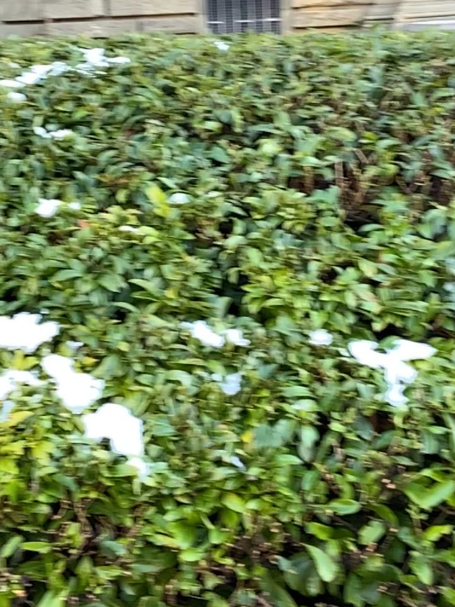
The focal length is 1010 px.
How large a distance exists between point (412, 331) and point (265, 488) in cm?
52

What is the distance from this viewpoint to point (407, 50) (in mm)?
3212

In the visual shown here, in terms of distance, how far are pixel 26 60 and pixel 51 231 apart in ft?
3.45

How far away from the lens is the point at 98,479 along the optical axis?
204 centimetres

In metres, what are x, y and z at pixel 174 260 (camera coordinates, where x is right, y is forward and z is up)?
(-0.13, 2.42, 0.11)

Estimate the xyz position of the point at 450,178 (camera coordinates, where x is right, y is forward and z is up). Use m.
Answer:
(0.60, 2.67, 0.33)

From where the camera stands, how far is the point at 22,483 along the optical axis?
6.65 ft

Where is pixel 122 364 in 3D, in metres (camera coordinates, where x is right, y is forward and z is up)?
(-0.23, 2.25, -0.13)

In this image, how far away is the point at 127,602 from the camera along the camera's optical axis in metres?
2.12

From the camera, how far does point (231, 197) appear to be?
263cm

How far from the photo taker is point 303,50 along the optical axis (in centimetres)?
325

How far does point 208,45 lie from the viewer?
3381 millimetres

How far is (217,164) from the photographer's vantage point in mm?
2717

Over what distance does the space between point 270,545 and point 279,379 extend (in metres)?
0.34

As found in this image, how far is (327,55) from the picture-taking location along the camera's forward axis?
321cm
